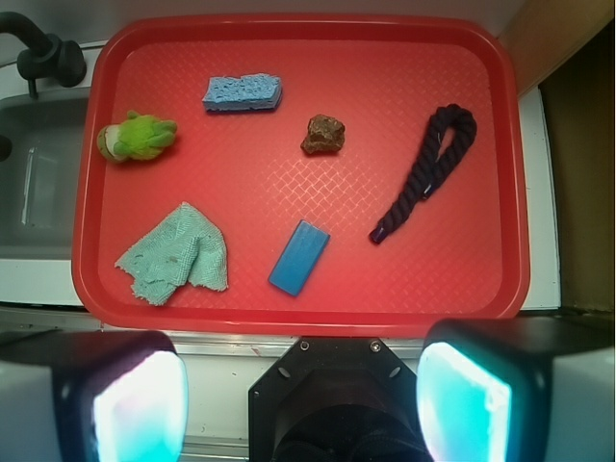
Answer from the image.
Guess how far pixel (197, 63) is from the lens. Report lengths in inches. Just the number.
12.3
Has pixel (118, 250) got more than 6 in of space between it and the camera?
yep
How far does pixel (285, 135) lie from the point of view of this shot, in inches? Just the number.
11.9
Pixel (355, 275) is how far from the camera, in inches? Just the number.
11.3
